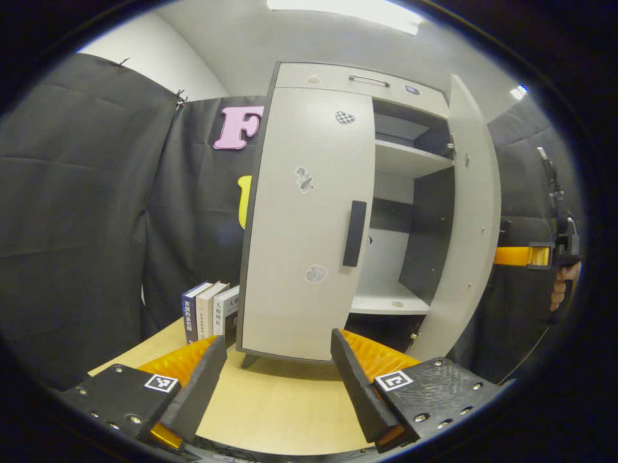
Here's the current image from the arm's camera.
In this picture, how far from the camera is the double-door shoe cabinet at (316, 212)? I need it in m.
The double-door shoe cabinet at (316, 212) is at a depth of 0.47 m.
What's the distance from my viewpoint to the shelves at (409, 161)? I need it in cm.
In this image, the depth of the shelves at (409, 161) is roughly 56 cm.
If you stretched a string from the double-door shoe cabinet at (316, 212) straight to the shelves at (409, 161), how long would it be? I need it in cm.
The Euclidean distance from the double-door shoe cabinet at (316, 212) to the shelves at (409, 161) measures 38 cm.
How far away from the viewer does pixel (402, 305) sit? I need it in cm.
Pixel (402, 305) has a depth from the camera of 57 cm.
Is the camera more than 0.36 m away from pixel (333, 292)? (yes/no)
yes
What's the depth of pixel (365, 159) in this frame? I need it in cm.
Looking through the camera, pixel (365, 159) is about 46 cm away.
